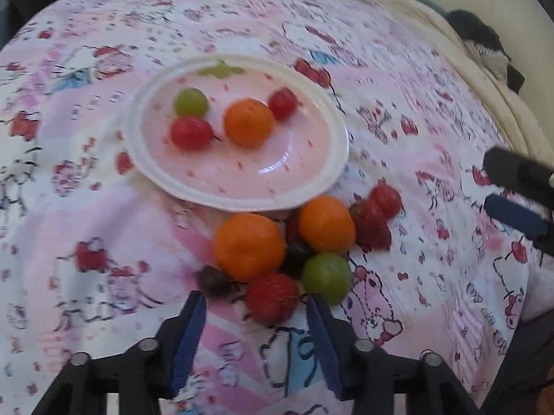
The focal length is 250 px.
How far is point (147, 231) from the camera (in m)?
0.15
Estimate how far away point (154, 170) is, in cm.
15.4
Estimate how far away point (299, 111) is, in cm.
22.6
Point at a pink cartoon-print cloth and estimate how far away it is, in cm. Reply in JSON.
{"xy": [62, 254], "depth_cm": 12.2}
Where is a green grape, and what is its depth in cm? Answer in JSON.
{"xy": [190, 102], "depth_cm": 18.3}
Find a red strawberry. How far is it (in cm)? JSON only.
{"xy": [272, 295], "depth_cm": 12.8}
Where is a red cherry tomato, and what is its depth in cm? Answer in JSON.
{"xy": [385, 195], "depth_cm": 18.3}
